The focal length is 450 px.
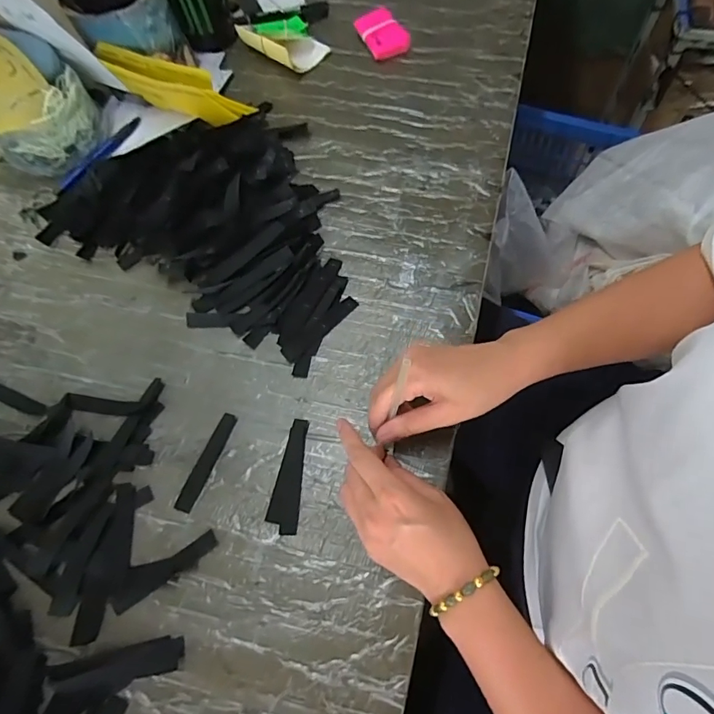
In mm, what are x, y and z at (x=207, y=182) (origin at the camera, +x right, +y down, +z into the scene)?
(-152, -179, 489)

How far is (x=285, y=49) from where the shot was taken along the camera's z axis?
572 millimetres

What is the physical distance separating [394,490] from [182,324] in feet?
0.942

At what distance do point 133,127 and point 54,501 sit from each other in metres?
0.444

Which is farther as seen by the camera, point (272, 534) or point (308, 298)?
point (308, 298)

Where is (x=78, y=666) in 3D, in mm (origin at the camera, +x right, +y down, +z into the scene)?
(-212, 239, 351)

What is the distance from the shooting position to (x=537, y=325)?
35.7 centimetres

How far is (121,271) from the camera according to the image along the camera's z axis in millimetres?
507

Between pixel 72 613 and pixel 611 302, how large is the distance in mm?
498

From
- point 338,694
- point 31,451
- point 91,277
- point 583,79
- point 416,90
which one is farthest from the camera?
point 583,79

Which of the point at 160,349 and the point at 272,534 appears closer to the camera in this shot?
the point at 272,534

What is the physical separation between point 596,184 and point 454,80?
28.6cm

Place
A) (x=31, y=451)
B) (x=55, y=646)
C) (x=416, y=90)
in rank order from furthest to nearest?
(x=416, y=90) → (x=31, y=451) → (x=55, y=646)

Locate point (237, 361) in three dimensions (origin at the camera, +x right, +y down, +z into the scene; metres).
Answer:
(-0.114, 0.006, 0.449)

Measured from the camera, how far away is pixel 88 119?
553 millimetres

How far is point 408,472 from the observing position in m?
0.367

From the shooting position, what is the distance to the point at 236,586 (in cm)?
36.4

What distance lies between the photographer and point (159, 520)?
1.293 ft

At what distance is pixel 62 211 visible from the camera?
53.5cm

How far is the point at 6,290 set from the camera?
51.3 centimetres

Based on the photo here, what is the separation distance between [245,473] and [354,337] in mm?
162

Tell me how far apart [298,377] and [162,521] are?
17.0 cm

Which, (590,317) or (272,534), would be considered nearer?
(590,317)
